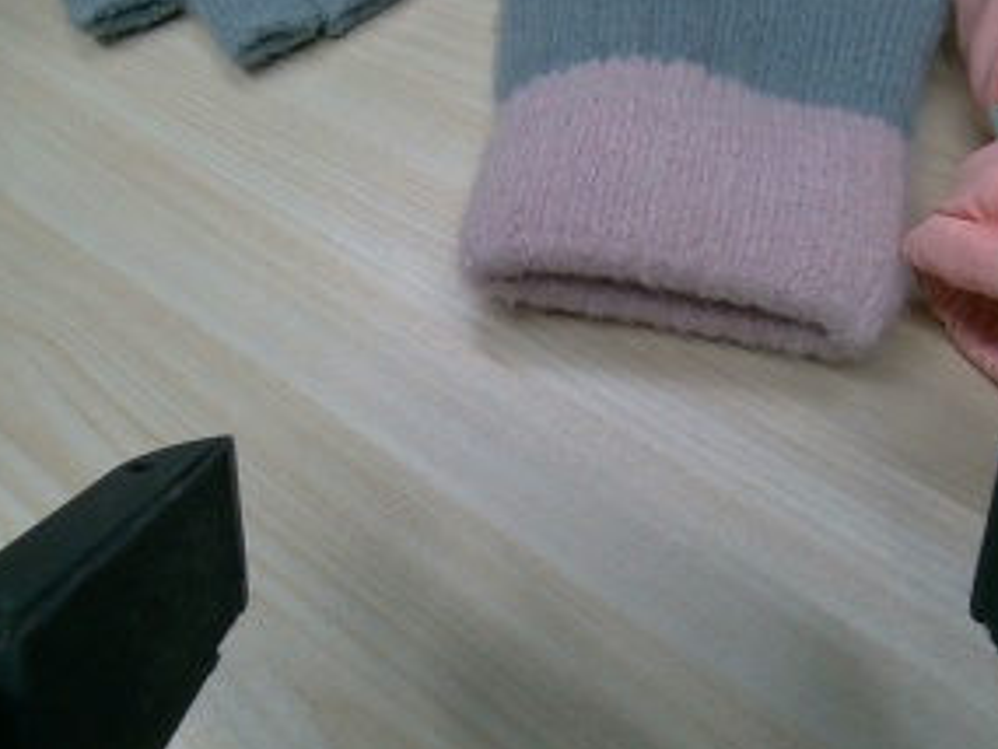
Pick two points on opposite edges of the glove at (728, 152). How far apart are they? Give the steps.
Physical size: about 8.0 cm
Endpoints: (498, 122), (904, 175)
Size in pixels = sqrt((904 - 498)^2 + (175 - 122)^2) = 409 px
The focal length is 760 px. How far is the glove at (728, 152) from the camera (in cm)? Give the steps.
Distance from the camera = focal length * physical size / size in pixels = 760 * 8.0 / 409 = 14.9 cm
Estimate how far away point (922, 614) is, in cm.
11.9
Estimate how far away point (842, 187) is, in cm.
14.1
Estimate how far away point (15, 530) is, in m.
0.138
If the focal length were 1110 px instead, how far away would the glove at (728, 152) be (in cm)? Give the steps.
Distance from the camera = focal length * physical size / size in pixels = 1110 * 8.0 / 409 = 21.7 cm
